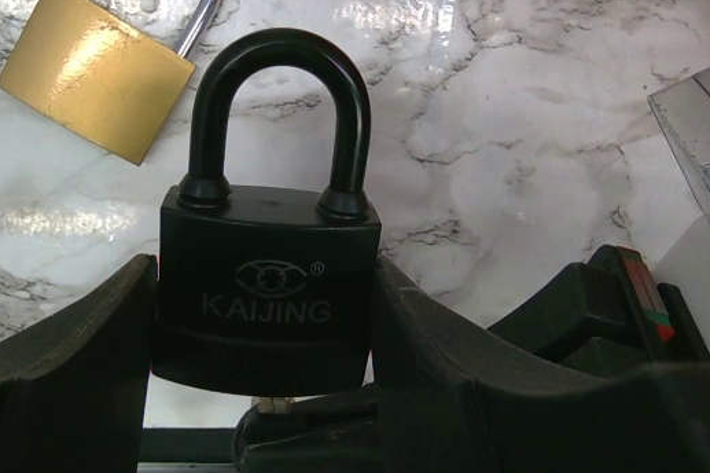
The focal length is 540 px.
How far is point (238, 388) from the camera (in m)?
0.13
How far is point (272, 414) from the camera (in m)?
0.18
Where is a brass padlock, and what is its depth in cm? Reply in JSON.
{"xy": [81, 66], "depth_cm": 21.6}
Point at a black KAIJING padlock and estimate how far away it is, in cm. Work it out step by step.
Position in the image: (267, 266)
Endpoints: (257, 395), (285, 29)
Span in pixels = sqrt((285 - 257)^2 + (395 - 29)^2) = 367 px
Real span: about 8.7 cm
Distance = focal length * real span / span in pixels = 540 * 8.7 / 367 = 12.8 cm
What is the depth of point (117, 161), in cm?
24.4
